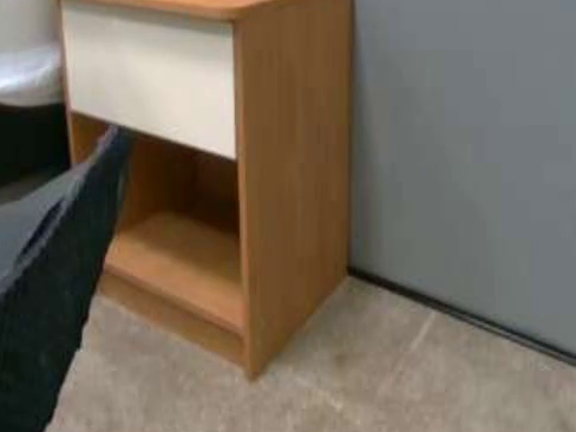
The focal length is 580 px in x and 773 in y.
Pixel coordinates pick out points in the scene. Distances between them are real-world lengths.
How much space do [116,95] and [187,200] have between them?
345 millimetres

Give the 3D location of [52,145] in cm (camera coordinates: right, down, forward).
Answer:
(-41.7, -9.4, 105.1)

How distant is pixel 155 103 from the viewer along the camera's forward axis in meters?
0.847

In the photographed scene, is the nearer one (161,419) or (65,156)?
(161,419)

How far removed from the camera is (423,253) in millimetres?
1003

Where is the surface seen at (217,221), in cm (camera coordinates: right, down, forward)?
(-13.5, 0.9, 113.9)

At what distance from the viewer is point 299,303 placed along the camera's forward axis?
973 mm

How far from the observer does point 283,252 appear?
90.7 cm

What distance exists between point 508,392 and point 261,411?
0.364m

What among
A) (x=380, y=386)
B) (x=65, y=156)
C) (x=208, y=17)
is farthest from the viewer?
(x=65, y=156)

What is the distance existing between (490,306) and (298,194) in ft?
1.163

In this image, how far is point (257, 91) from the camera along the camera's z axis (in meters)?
0.777

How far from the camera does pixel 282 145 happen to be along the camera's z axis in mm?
849

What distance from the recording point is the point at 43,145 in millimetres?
1035

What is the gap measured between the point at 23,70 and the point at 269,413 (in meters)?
0.553

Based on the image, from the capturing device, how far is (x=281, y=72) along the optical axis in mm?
813

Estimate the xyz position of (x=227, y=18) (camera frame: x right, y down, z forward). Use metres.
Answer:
(-0.076, -0.186, 0.724)

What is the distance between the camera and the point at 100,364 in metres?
0.946

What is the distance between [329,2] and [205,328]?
1.439 ft

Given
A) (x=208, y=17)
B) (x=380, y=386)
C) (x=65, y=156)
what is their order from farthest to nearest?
(x=65, y=156) > (x=380, y=386) > (x=208, y=17)

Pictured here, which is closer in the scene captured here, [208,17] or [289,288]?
[208,17]

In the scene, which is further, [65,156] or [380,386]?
[65,156]

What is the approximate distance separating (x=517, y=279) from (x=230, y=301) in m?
0.461
